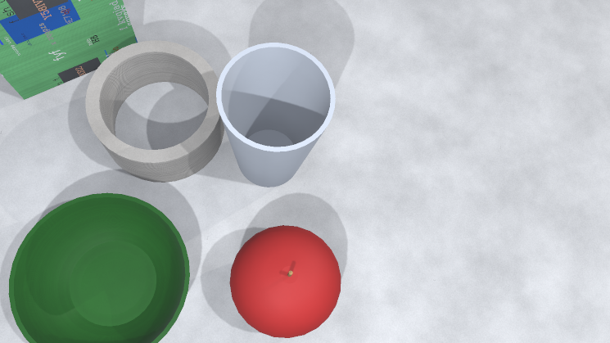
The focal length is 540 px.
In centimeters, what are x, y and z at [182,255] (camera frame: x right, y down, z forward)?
(-8.3, 5.7, 36.6)

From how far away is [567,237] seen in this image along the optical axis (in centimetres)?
43.8

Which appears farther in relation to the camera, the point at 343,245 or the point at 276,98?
the point at 343,245

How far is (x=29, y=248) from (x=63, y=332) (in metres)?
0.061

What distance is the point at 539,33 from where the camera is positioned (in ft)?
1.624

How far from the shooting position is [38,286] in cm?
36.6

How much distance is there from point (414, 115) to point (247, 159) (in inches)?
6.74

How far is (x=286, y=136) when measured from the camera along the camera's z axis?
17.12 inches

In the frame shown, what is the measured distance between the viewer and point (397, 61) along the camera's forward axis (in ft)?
1.544

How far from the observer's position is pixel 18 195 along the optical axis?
403 millimetres

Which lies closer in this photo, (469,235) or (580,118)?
(469,235)

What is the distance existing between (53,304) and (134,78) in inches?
6.94

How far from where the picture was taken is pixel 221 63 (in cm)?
45.3

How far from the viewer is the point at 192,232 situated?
408mm

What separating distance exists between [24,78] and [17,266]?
0.464 ft

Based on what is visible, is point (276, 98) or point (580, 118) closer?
point (276, 98)

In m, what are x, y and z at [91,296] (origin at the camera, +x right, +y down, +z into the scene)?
(-0.152, 0.089, 0.383)
